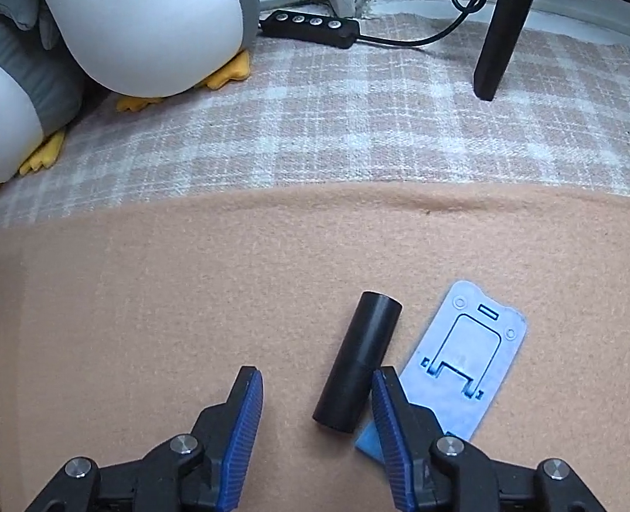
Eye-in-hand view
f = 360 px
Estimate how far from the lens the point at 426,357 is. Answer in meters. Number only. 0.127
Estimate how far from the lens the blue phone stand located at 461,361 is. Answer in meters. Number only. 0.124
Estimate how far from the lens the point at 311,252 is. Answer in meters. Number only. 0.157
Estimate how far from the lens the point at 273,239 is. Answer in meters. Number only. 0.163
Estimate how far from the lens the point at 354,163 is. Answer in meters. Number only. 0.171
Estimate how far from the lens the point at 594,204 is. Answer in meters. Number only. 0.139
